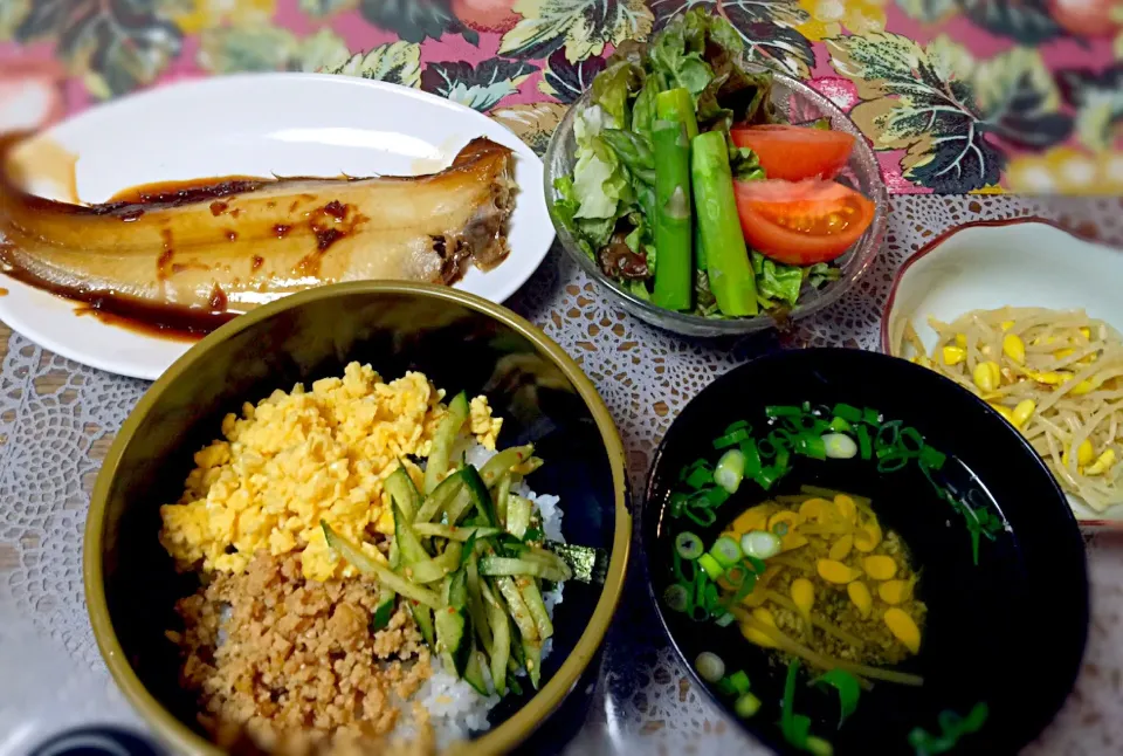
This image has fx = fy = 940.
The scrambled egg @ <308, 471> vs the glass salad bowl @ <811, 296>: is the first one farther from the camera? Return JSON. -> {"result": false}
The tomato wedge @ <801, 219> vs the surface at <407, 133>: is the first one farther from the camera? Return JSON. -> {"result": false}
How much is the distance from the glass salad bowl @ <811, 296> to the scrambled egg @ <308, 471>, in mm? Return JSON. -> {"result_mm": 171}
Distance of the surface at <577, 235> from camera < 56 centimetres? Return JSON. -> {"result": true}
